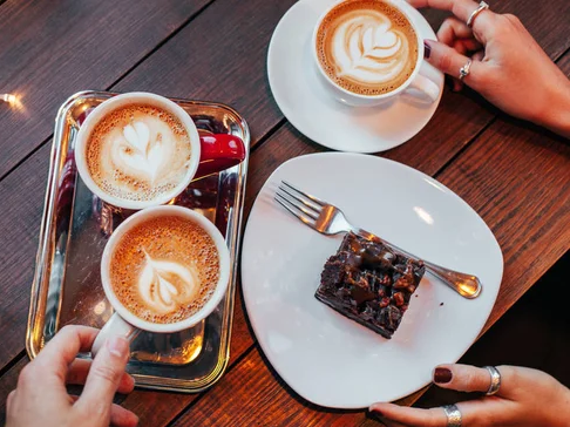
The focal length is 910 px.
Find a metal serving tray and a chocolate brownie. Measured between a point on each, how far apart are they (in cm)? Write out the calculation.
Metal serving tray: at (92, 232), depth: about 75.9 cm
Chocolate brownie: at (370, 283), depth: about 72.4 cm
Gap across the image: about 23.0 cm
Depth gap = 75.9 - 72.4 = 3.5 cm
Straight-line distance = sqrt(gap across the image^2 + depth gap^2) = sqrt(23.0^2 + 3.5^2) = 23.3 cm
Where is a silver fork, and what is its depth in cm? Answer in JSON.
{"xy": [340, 223], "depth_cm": 75.4}
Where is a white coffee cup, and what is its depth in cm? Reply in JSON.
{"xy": [199, 144], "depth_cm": 70.5}
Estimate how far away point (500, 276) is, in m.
0.754
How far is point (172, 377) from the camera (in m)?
0.747
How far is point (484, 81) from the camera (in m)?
0.770
